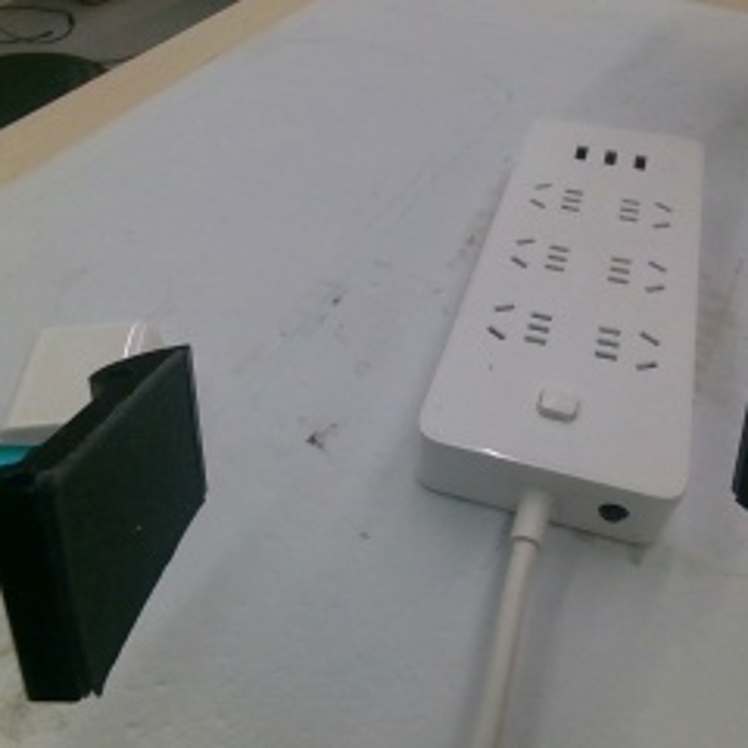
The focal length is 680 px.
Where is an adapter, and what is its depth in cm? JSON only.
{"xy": [67, 375], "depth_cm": 26.2}
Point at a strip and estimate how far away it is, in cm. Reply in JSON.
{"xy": [581, 297], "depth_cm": 26.1}
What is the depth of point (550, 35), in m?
0.489
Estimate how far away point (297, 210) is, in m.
0.349
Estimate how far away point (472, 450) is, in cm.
21.4
